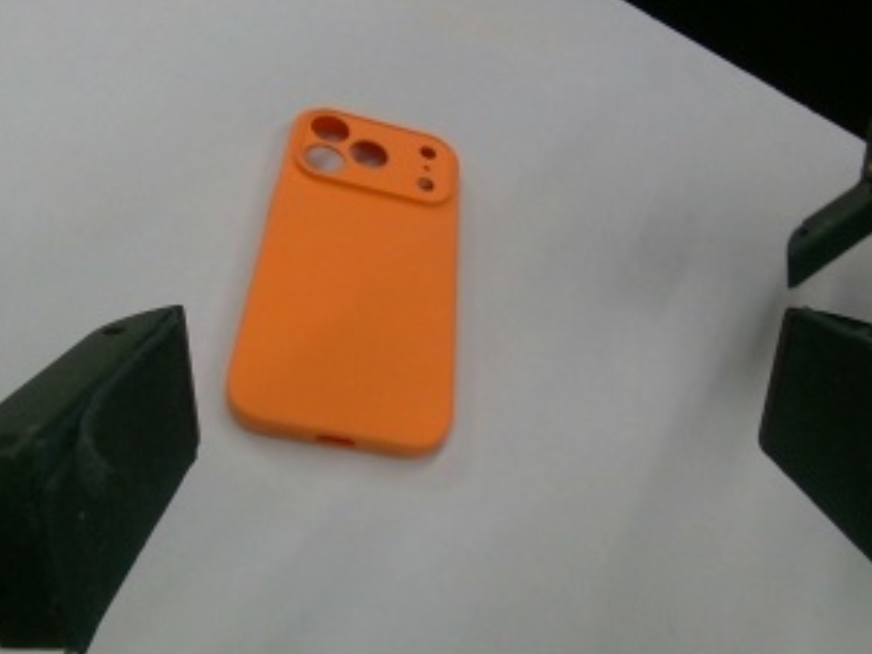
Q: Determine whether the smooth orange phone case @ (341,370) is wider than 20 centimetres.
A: no
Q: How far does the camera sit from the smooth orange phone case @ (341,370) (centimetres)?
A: 21.2 centimetres or so.
